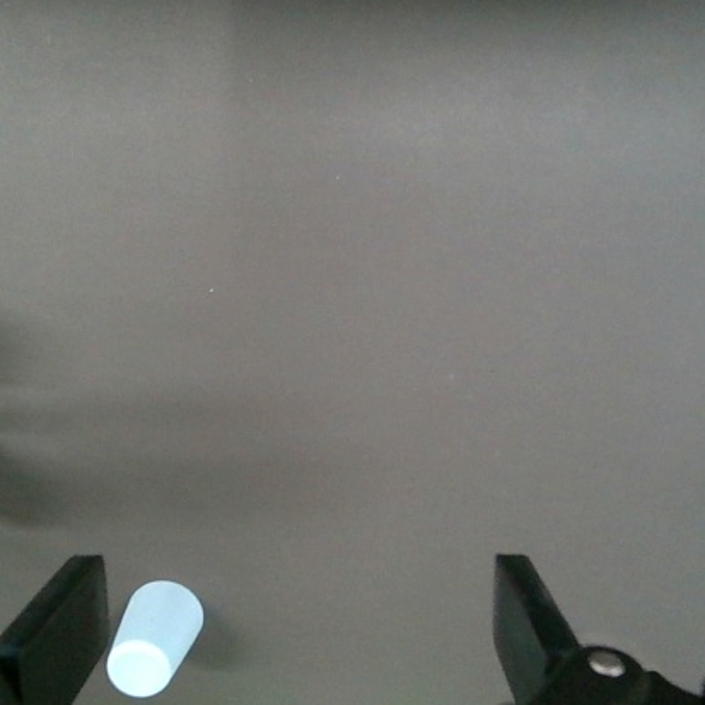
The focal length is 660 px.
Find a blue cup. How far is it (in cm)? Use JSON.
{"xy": [156, 637], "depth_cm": 57.9}
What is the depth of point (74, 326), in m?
0.60
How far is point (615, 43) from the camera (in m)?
0.54
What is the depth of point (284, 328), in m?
0.59
